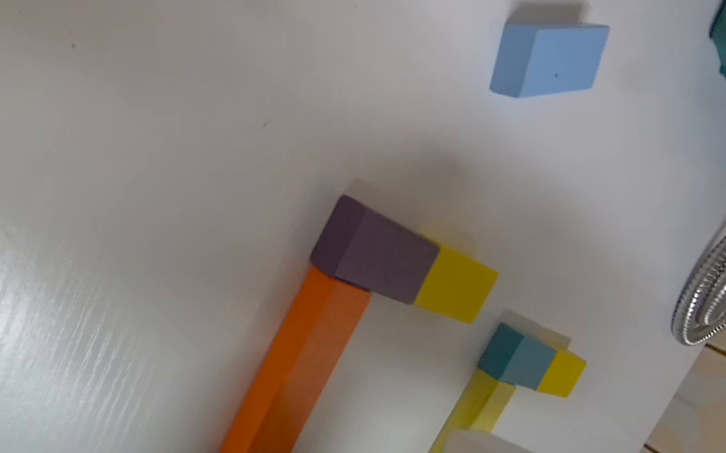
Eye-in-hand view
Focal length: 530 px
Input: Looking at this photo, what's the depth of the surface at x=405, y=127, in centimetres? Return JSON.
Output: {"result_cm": 23.5}
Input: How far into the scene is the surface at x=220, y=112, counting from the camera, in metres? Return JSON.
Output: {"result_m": 0.166}
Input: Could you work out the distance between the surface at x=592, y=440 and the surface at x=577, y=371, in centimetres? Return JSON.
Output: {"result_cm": 19.5}
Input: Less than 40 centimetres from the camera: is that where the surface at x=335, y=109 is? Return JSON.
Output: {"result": true}
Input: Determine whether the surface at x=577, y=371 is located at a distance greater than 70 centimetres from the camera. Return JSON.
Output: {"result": false}
